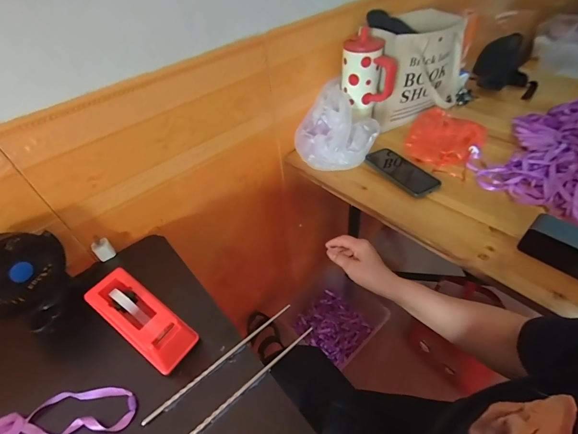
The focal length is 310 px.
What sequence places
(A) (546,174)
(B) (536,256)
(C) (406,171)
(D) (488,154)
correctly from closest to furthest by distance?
(B) (536,256) < (A) (546,174) < (D) (488,154) < (C) (406,171)

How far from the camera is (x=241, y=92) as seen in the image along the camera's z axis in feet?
2.117

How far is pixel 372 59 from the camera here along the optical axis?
0.655 m

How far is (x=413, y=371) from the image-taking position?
1006mm

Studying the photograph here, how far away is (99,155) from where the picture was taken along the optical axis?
1.606 ft

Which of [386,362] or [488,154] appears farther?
[386,362]

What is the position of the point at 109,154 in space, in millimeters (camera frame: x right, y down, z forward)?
(-292, -102, 501)

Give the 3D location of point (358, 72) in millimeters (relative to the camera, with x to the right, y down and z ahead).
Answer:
(154, -318, 679)

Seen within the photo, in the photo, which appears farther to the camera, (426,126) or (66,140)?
(426,126)

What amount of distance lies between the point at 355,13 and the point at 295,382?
748 millimetres

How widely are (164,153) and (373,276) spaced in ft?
1.419

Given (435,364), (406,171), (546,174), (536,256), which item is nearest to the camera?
(536,256)

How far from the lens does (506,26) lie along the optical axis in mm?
1948

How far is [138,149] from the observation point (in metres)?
0.535

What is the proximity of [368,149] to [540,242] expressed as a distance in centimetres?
34.2

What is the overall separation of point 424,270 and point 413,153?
652 mm

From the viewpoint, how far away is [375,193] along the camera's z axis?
2.126 ft

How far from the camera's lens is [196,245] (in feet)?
2.371

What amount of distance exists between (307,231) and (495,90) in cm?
72.1

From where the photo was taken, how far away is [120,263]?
553 millimetres

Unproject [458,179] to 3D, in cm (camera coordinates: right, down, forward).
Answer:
(34.7, -7.6, 63.1)

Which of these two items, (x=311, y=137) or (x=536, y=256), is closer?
(x=536, y=256)

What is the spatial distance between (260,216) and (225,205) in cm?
18.6
